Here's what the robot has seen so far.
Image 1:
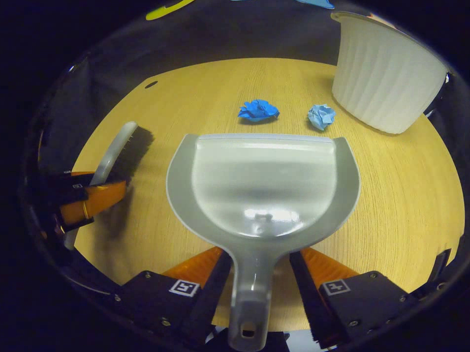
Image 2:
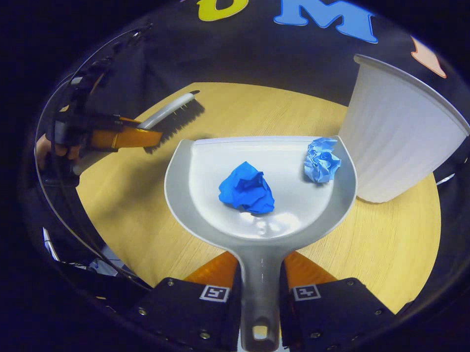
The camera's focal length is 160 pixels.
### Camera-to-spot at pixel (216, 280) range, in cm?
7.8 cm

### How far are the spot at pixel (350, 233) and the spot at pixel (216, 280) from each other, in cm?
16.7 cm

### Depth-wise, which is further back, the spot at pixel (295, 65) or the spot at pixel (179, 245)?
the spot at pixel (295, 65)

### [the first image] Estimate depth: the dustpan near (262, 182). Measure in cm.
16.5 cm

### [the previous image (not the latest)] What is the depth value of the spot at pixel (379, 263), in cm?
9.4 cm

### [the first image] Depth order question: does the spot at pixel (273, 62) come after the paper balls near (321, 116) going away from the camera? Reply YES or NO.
YES

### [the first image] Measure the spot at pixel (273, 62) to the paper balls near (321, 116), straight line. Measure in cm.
32.5 cm

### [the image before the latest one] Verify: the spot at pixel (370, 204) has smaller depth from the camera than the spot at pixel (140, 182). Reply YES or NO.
YES

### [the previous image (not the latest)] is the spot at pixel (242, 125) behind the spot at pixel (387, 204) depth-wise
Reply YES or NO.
YES

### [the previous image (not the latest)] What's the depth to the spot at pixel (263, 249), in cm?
11.7 cm

